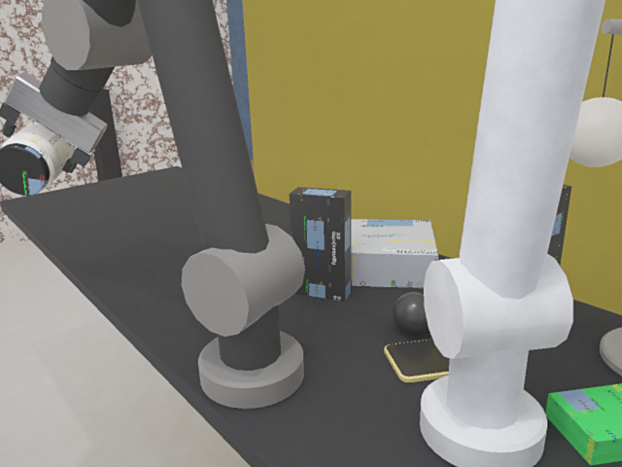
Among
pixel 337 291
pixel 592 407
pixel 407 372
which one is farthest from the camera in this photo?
pixel 337 291

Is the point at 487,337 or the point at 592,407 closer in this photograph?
the point at 487,337

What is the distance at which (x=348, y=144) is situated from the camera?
1.551m

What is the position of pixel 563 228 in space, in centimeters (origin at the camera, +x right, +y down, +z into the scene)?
(35.0, -0.7, 75.8)

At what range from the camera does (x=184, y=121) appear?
1.726 ft

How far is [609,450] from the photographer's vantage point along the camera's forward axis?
0.508 metres

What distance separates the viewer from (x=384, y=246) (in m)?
0.875

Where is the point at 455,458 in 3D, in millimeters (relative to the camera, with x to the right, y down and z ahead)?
(135, 211, 505)

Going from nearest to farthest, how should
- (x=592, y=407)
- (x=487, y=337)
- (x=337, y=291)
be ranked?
1. (x=487, y=337)
2. (x=592, y=407)
3. (x=337, y=291)

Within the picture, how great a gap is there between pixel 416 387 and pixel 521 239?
265 mm

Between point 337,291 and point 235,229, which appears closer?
point 235,229

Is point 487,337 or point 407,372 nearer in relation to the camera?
point 487,337

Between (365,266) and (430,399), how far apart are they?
0.333m

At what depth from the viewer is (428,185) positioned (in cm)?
136.9

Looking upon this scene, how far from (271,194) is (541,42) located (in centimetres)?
158.4

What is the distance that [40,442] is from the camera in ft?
5.728

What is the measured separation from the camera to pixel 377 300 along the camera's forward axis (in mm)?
828

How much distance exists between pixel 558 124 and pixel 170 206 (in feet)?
3.514

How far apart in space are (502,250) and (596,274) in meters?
0.790

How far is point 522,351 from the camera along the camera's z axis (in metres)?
0.485

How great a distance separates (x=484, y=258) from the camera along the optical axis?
448 mm

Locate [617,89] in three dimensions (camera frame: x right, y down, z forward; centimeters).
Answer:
(55.2, -25.9, 98.8)

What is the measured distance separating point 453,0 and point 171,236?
2.637 ft
